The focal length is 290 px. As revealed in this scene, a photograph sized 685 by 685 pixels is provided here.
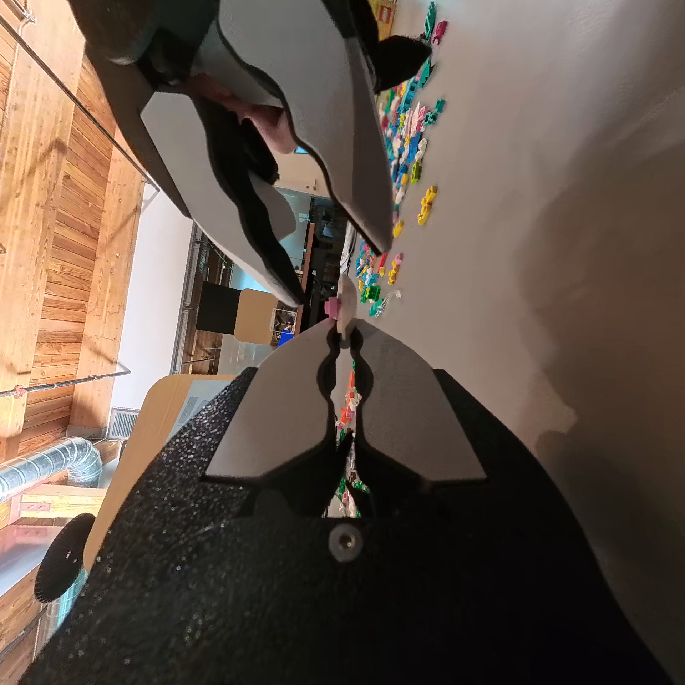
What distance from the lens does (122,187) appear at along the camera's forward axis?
3.631 m

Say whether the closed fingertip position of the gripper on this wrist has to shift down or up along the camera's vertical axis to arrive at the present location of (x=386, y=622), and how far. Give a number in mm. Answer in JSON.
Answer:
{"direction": "down", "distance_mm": 49}

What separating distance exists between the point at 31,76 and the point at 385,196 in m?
4.146

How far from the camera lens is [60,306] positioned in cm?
317.8

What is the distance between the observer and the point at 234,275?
13.314 feet

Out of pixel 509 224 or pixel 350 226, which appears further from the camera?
pixel 350 226

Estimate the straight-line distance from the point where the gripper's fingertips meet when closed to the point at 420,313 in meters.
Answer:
0.083

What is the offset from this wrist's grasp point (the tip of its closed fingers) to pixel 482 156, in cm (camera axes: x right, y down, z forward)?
(7.5, -9.1, 1.1)

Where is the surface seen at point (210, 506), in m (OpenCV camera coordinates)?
(-0.027, 0.033, 0.058)

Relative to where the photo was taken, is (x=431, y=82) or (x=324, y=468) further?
(x=431, y=82)

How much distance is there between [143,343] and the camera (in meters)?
3.740

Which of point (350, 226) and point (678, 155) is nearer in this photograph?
point (678, 155)

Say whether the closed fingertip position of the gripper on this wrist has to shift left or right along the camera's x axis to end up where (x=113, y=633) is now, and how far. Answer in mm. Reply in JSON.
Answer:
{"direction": "left", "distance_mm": 32}

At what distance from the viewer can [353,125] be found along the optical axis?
0.266 ft

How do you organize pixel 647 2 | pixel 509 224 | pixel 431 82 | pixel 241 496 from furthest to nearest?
1. pixel 431 82
2. pixel 509 224
3. pixel 647 2
4. pixel 241 496

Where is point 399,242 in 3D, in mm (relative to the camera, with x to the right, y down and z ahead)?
(57, -98, 284)

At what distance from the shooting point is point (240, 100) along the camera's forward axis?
13.4 centimetres

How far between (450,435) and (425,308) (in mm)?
138

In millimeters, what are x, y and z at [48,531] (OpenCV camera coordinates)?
(-2409, 1550, 2354)

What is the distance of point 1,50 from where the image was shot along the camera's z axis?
2.297 metres

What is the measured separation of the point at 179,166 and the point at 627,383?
15.9 cm

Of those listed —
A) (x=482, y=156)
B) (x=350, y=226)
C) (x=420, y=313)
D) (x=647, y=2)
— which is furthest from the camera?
(x=350, y=226)

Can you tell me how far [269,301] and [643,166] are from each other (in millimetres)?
1888

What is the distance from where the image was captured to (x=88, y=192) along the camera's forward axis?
10.935 feet

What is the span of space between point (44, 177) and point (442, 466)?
3.776 m

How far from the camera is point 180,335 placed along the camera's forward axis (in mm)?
3865

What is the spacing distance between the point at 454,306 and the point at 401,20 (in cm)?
55.2
